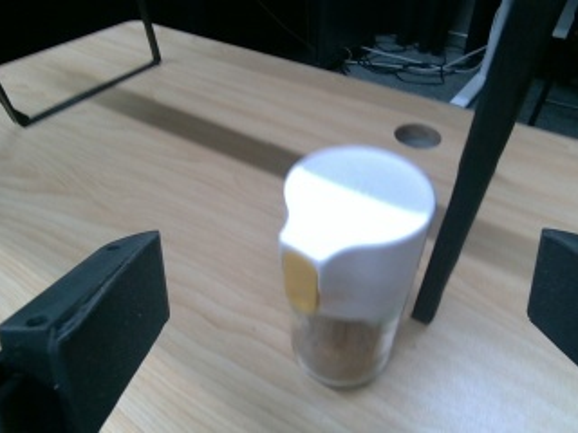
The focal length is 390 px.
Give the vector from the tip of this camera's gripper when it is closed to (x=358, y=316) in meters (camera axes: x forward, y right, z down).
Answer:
(0.039, 0.012, 0.030)

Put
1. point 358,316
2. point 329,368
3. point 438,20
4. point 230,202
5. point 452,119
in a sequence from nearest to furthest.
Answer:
point 358,316 < point 329,368 < point 230,202 < point 452,119 < point 438,20

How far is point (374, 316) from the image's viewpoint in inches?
6.08

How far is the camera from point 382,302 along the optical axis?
0.489 feet

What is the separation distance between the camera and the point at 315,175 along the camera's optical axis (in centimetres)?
14.9

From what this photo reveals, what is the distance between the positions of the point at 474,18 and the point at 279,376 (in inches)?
99.51

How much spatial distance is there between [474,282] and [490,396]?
71mm

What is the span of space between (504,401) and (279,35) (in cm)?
196.3

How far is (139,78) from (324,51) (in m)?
1.847

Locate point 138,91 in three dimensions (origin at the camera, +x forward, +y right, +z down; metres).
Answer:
(0.464, -0.174, -0.146)

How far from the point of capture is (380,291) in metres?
0.143

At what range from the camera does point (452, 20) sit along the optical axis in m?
2.333

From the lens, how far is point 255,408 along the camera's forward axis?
0.194 metres

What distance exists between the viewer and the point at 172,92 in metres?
0.461

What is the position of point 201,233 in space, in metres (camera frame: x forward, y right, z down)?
(0.297, -0.065, 0.013)

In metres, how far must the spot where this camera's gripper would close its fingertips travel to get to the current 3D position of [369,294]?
0.039

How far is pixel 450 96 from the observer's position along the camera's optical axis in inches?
78.75

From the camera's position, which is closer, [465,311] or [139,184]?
[465,311]

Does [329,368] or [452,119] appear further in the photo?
[452,119]

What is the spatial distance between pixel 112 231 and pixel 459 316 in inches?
9.80

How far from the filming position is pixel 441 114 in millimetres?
418

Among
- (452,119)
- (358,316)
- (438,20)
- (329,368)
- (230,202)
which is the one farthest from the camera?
(438,20)

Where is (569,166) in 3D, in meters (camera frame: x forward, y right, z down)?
(0.342, 0.256, -0.045)

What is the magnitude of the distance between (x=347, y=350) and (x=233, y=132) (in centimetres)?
28.1

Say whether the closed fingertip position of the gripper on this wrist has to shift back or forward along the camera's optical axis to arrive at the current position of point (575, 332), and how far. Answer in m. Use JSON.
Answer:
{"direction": "back", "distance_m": 0.037}

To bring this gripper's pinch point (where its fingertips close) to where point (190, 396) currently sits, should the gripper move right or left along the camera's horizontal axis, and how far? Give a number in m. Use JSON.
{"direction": "left", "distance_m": 0.064}
